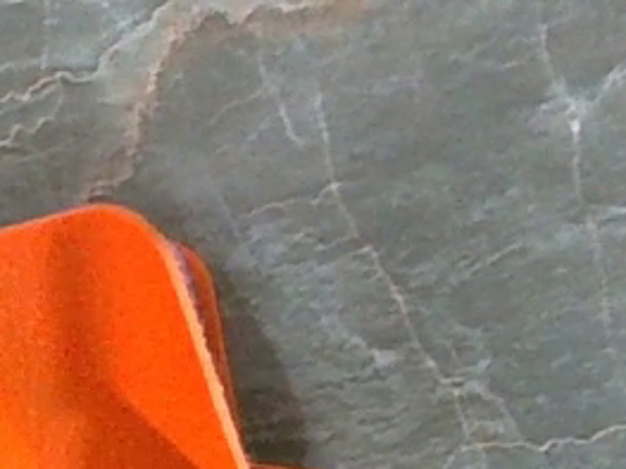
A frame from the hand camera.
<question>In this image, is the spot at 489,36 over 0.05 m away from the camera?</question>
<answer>yes</answer>
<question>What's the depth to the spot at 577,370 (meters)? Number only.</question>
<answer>0.110</answer>
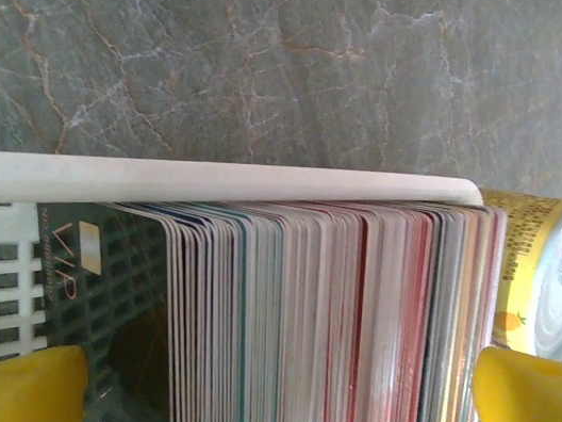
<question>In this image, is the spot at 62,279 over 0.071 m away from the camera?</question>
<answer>yes</answer>
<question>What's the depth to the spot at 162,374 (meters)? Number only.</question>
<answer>0.078</answer>
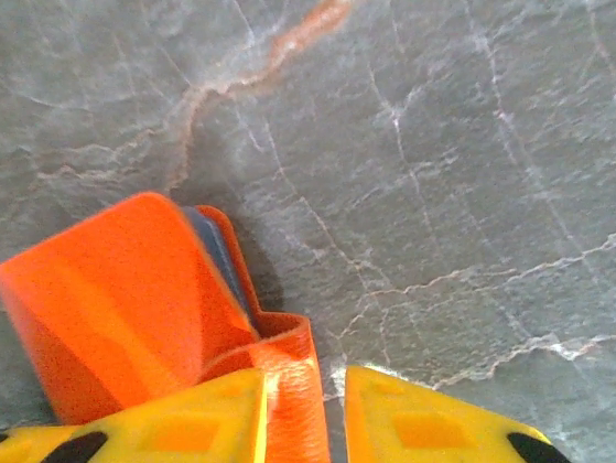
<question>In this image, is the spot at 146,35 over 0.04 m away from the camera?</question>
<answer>yes</answer>
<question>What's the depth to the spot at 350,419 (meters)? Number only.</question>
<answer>0.086</answer>
